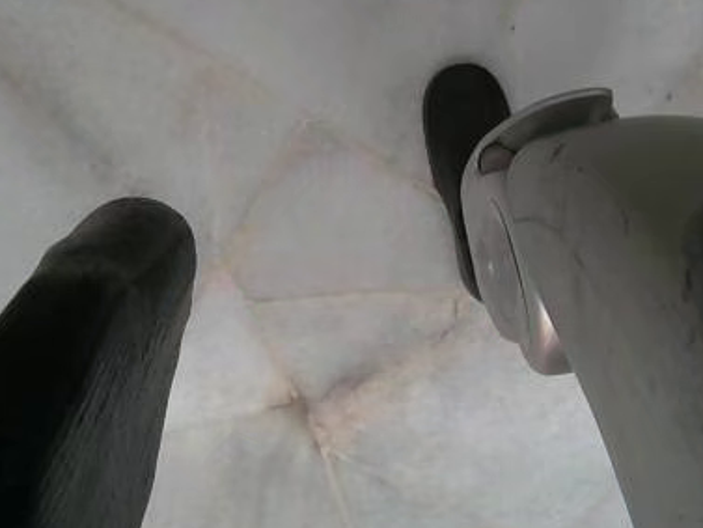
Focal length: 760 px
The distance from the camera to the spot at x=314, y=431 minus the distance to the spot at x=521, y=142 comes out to 0.324 m.
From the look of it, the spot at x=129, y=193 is 0.580 m from the camera.
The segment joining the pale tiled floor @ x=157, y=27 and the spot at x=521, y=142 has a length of 0.342 m.
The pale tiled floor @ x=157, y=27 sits 0.550 m from the camera.
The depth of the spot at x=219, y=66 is 0.556 m.
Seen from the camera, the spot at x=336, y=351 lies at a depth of 0.618 m.
